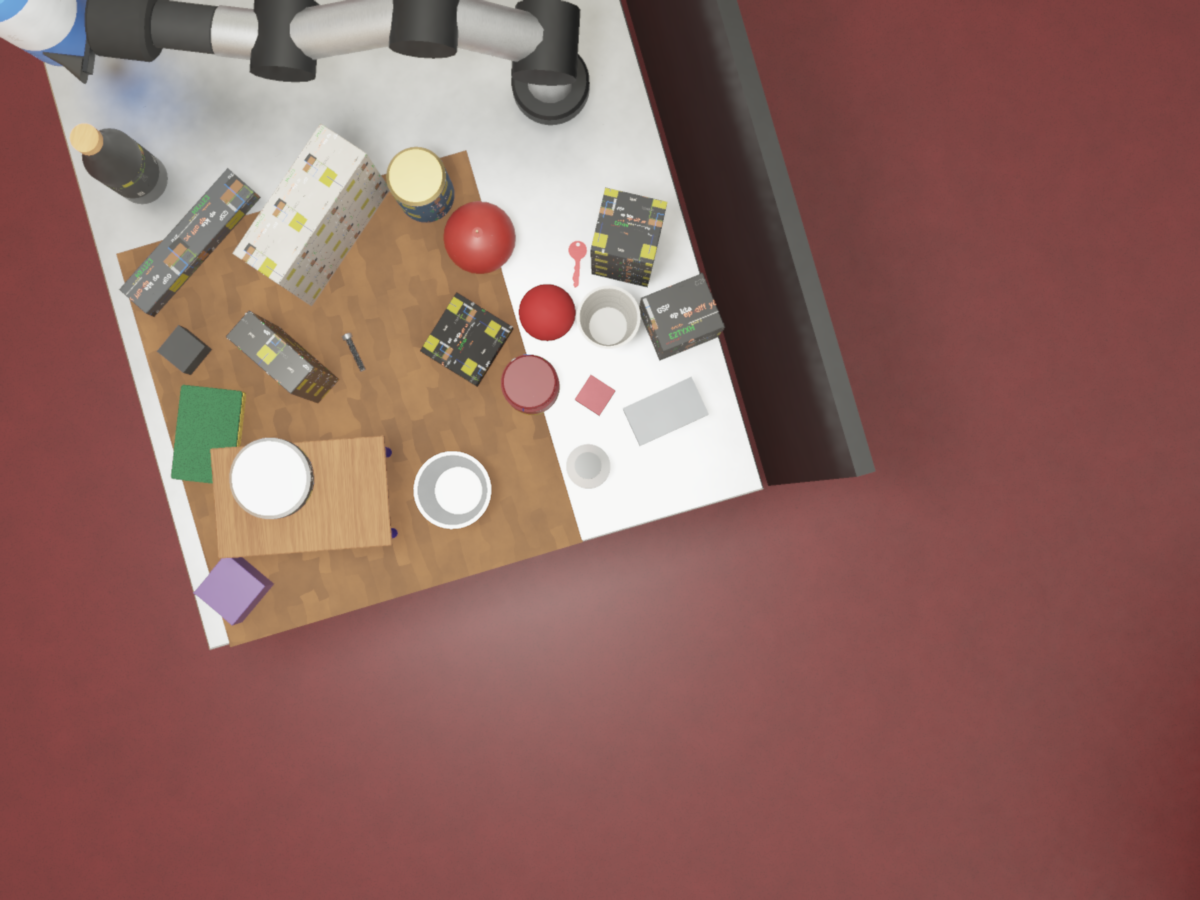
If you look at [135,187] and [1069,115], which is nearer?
[135,187]

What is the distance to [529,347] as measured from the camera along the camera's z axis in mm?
2048

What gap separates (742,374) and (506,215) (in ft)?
2.38

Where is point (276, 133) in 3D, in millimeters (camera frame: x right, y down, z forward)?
(-378, -370, 2056)

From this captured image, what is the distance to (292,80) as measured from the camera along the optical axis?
1853 millimetres

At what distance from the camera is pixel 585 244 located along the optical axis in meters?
2.05

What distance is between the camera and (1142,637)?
272.9 cm

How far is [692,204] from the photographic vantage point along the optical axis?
264.4 centimetres

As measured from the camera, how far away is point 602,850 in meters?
2.72

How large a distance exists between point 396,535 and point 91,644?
91.4cm

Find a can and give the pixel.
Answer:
(271, 478)

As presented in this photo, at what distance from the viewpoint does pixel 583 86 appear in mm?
2022

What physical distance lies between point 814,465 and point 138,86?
2.994 ft

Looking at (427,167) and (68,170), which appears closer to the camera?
(427,167)

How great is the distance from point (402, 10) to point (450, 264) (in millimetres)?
379

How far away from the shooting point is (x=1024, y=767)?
2.72 metres

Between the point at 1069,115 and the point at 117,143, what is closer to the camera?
the point at 117,143

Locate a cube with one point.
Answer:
(595, 395)

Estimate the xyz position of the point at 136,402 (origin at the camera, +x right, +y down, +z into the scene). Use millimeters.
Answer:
(-723, -74, 2741)
